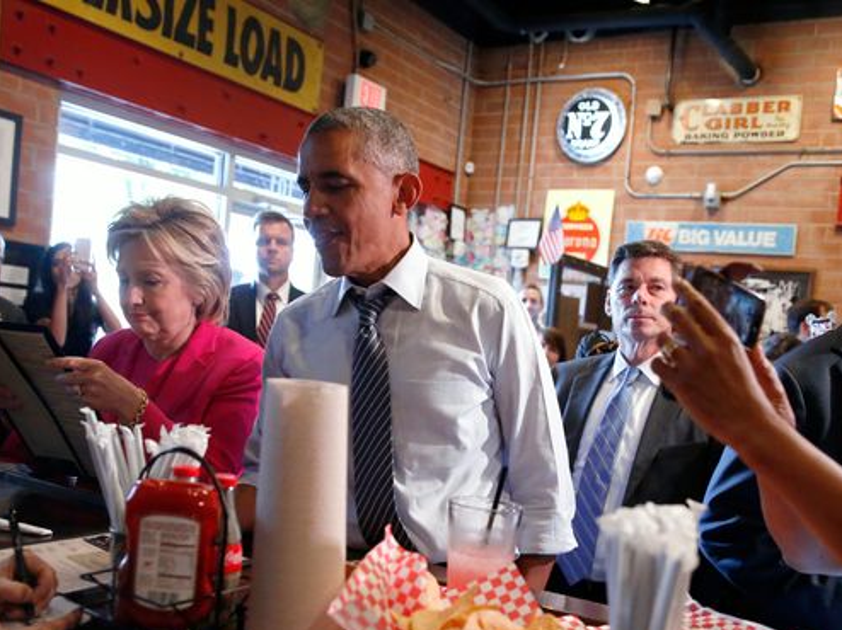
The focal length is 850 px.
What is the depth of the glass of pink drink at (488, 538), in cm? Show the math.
Endpoints: (461, 497), (461, 590)
True size ≈ 13.9 cm
Apparent size = 590 - 497 = 93 px
Depth = focal length × true size / apparent size = 850 × 13.9 / 93 = 127.0 cm
